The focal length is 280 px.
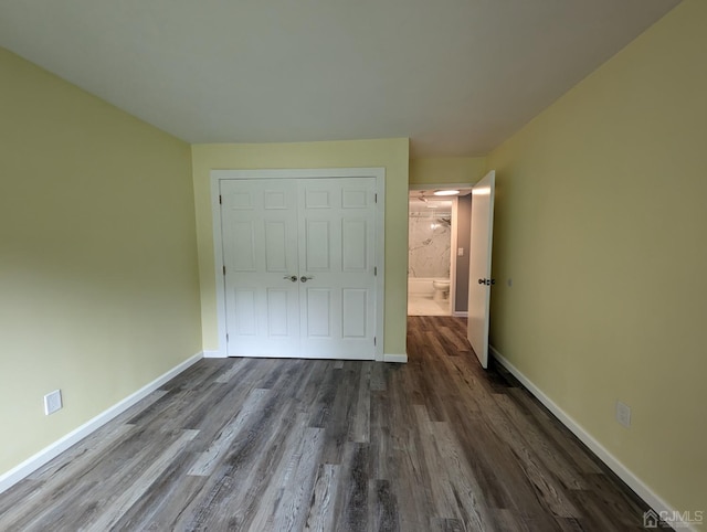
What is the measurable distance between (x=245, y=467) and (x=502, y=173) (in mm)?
3373

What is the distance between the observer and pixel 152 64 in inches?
63.0

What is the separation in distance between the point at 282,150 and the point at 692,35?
2.79 meters

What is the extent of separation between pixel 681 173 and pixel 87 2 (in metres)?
2.68

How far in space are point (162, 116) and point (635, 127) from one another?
3176 mm

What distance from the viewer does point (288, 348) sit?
3.10m

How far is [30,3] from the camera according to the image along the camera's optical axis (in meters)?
1.19

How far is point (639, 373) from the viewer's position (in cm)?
141

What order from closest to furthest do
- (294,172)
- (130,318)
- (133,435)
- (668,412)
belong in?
1. (668,412)
2. (133,435)
3. (130,318)
4. (294,172)

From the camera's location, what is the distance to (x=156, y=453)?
67.6 inches

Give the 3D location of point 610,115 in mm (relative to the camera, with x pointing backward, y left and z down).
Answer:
(-1573, -1466, -861)

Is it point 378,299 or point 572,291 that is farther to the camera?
point 378,299

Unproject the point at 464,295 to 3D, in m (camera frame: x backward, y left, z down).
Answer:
(-4.96, -2.00, 0.53)

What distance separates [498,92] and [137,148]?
2.83m

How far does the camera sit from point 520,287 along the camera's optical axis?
2.60 meters

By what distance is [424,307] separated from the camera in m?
5.68

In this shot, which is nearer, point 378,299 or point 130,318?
point 130,318

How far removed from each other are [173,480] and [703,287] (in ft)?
8.79

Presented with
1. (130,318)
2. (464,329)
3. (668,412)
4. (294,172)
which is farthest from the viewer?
(464,329)

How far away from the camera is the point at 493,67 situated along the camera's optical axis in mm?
1627

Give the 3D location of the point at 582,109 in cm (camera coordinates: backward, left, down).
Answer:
(-178, -148, -101)

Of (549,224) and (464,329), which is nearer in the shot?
(549,224)

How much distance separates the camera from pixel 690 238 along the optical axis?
1.17m
